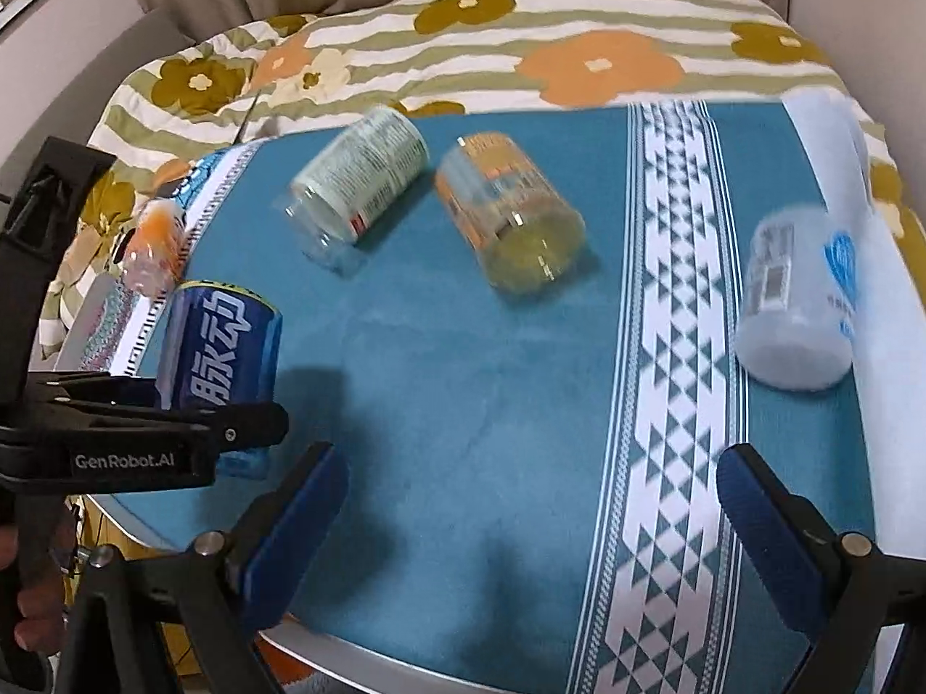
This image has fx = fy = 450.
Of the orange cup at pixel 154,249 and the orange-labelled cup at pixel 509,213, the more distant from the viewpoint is the orange cup.
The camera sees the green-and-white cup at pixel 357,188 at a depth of 26.2 cm.
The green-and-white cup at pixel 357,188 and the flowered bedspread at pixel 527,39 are 70.9 cm apart.
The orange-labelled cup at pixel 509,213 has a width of 5.2 cm.
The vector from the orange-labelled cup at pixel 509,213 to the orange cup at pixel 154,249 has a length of 33.1 cm.
